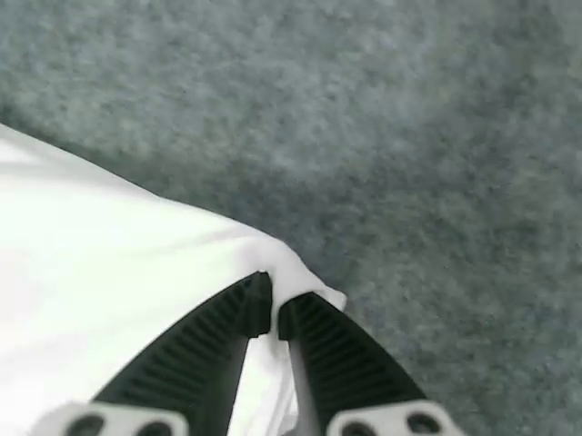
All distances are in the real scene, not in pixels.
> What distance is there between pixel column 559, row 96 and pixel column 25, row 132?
0.206 m
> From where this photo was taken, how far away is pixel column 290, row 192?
0.161 m
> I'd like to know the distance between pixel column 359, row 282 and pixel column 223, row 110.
0.087 m
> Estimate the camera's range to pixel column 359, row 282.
0.168 m
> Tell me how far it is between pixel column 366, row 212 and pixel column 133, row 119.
0.096 m
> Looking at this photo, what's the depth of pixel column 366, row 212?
0.164 m
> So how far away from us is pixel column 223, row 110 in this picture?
0.156 m
